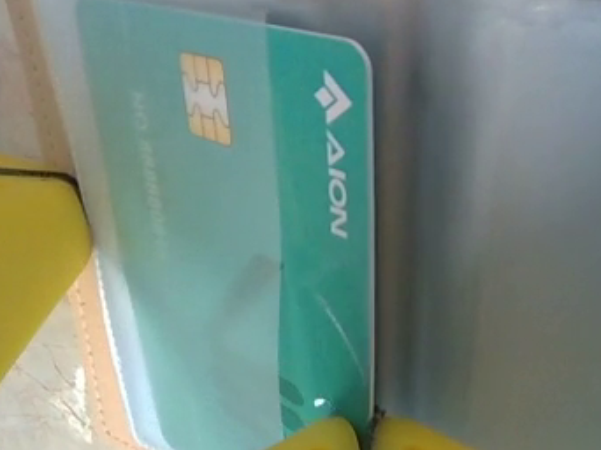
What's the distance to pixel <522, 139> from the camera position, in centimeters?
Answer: 7.7 cm
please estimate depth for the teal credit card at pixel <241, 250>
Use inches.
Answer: 3.9 in
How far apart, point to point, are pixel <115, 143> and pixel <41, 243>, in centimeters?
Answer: 2.1 cm
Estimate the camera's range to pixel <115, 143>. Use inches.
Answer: 4.4 in
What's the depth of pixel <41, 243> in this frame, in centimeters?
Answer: 11.6 cm
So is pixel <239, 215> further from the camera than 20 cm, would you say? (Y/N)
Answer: N
